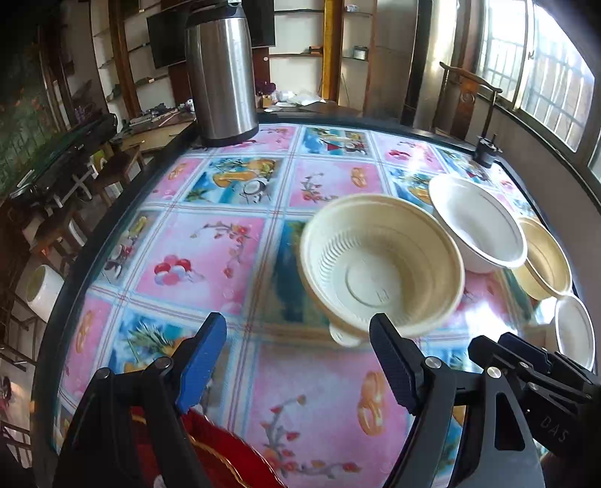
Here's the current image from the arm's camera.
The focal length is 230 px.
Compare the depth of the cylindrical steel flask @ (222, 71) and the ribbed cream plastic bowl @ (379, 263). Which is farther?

cylindrical steel flask

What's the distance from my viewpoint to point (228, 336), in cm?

18.3

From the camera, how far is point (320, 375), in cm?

16.3

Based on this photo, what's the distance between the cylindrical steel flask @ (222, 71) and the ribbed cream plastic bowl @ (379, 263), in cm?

39.6

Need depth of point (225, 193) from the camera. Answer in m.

0.298

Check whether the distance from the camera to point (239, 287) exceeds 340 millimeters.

no

